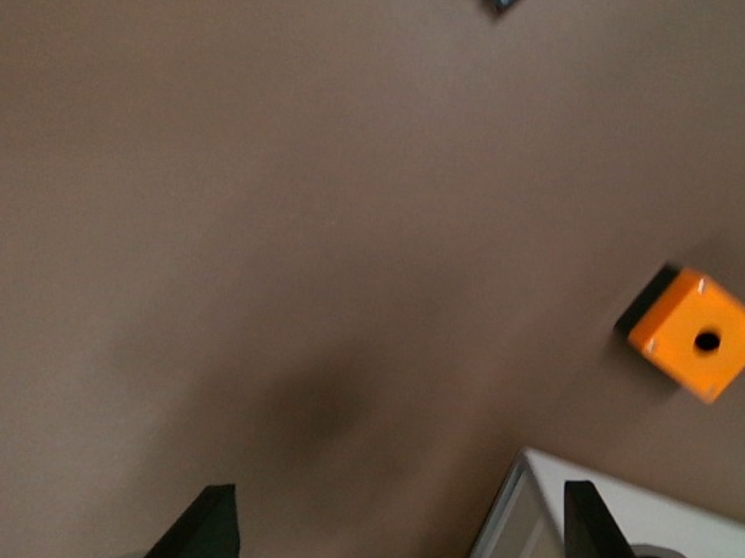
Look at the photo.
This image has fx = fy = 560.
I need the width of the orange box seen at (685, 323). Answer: ~9.8 centimetres
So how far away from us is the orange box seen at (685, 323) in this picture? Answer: ~42.9 centimetres
